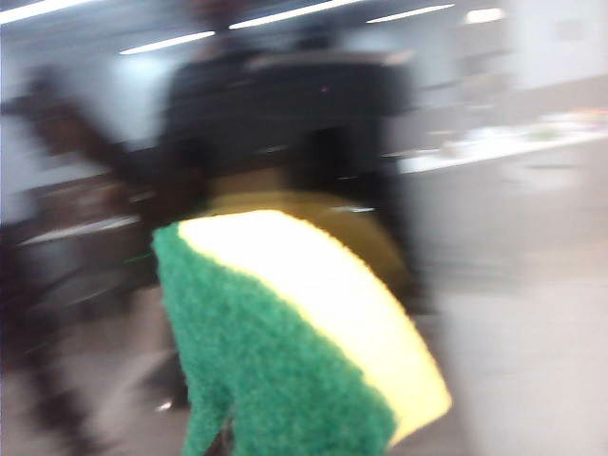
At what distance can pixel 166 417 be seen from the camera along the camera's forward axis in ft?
3.197

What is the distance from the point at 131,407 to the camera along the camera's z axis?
3.391ft

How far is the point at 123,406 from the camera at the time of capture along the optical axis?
3.422 feet
